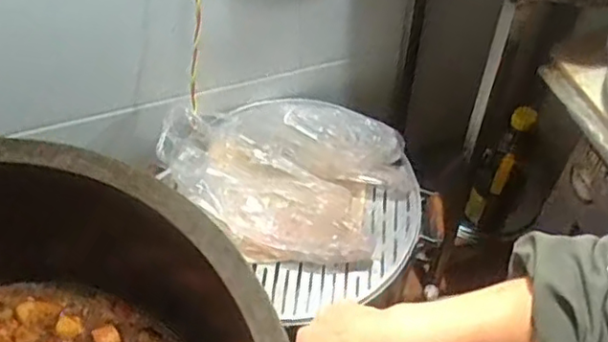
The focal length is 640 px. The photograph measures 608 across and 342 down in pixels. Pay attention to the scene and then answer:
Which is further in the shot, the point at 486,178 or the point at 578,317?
the point at 486,178

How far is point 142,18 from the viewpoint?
102.2 cm

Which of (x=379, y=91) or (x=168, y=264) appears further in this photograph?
(x=379, y=91)

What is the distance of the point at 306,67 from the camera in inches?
53.64

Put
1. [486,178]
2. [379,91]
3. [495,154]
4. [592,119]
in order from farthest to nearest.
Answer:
1. [486,178]
2. [379,91]
3. [495,154]
4. [592,119]

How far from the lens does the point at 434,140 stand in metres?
1.622

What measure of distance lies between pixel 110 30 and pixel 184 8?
13.8cm

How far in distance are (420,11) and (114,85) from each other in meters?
0.596

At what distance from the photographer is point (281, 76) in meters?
1.346

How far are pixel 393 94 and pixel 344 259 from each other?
58.3cm

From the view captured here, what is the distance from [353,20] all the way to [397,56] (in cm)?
15.9

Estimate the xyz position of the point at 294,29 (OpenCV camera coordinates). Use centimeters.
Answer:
(-1.9, -28.5, 127.0)

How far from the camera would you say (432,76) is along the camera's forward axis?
143.6cm

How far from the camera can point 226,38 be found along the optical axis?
4.079 ft

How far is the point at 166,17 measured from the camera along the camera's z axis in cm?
102.2

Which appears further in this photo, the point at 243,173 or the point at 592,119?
the point at 243,173

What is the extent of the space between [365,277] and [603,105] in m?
0.449

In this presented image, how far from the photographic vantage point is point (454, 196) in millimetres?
1724

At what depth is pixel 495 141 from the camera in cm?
126.8

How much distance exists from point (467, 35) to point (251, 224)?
599 mm

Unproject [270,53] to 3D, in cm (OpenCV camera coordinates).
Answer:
(-6.9, -24.3, 130.6)

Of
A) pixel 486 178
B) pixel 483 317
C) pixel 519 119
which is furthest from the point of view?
pixel 486 178

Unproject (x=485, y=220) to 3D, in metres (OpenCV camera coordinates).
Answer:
(0.438, 0.120, 1.539)
